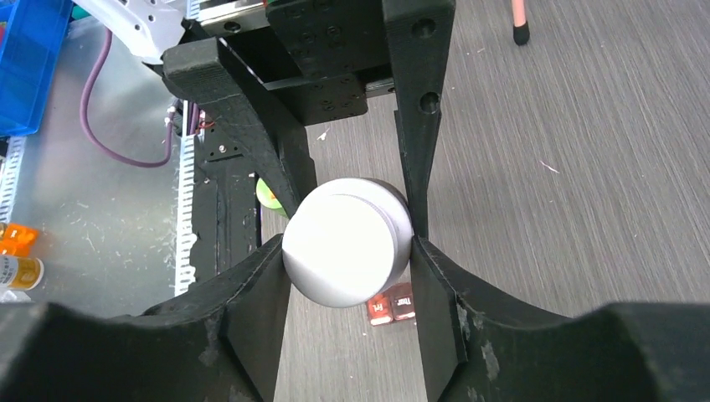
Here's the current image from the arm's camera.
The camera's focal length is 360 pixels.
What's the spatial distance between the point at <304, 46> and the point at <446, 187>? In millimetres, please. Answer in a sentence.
That's roughly 339 millimetres.
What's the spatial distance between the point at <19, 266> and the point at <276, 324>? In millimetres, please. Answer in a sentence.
That's roughly 640 millimetres.
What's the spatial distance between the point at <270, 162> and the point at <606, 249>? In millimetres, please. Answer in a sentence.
That's roughly 388 millimetres.
